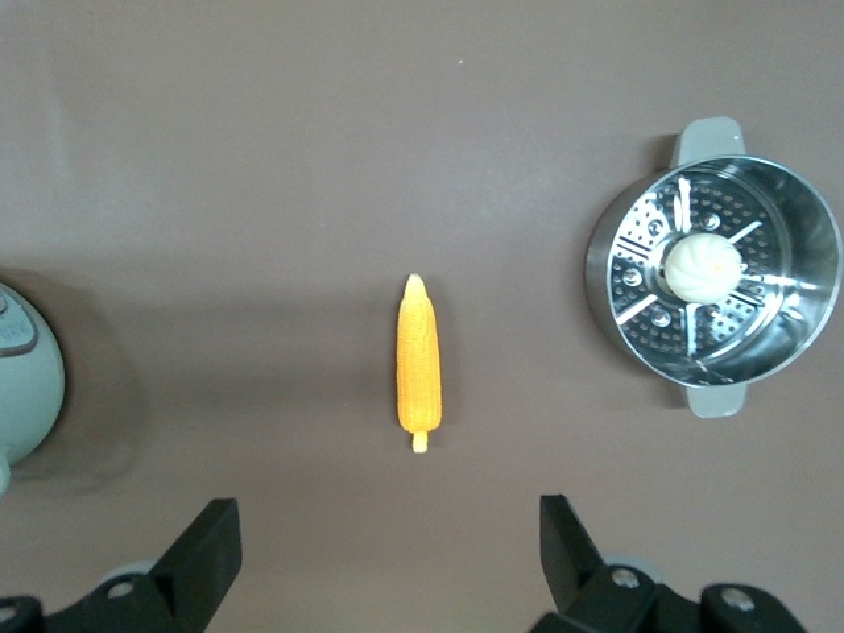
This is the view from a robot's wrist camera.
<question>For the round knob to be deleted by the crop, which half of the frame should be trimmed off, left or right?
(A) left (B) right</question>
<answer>B</answer>
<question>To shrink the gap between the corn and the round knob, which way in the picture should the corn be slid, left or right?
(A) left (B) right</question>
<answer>B</answer>
